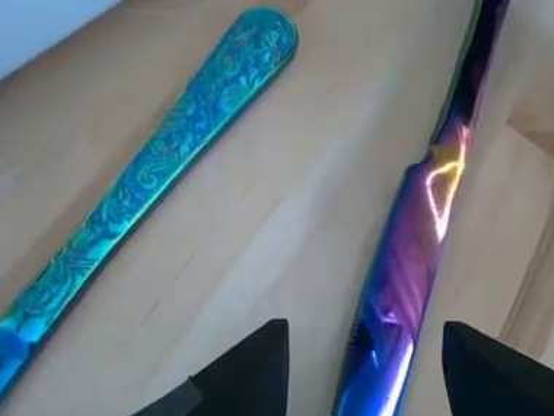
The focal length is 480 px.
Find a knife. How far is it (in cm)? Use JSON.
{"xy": [400, 282], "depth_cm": 13.1}
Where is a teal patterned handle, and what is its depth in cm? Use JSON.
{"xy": [254, 51], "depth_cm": 14.4}
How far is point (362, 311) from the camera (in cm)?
12.9
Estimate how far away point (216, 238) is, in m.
0.13
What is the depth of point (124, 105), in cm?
13.4
